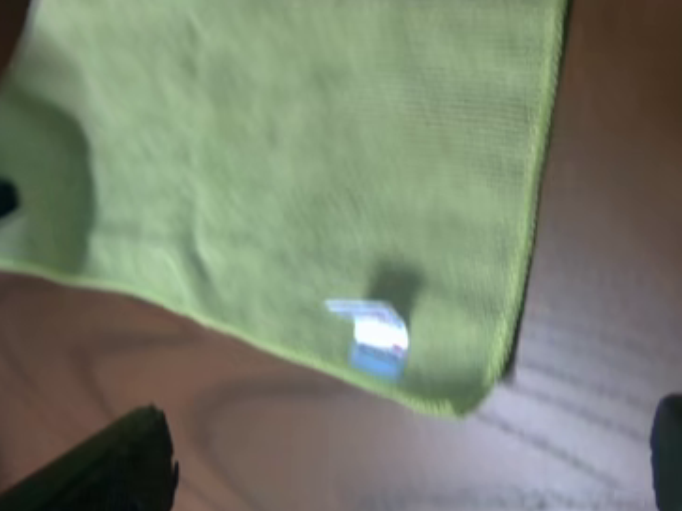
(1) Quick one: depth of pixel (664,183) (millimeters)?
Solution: 148 mm.
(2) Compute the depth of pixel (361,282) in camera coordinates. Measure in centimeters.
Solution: 21.4 cm.
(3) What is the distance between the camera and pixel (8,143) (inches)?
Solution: 13.5 in.
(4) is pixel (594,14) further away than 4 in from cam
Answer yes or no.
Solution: Yes.
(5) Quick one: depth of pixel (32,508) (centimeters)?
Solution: 6.8 cm.
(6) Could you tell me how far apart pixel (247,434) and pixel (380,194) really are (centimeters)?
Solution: 12.6 cm.
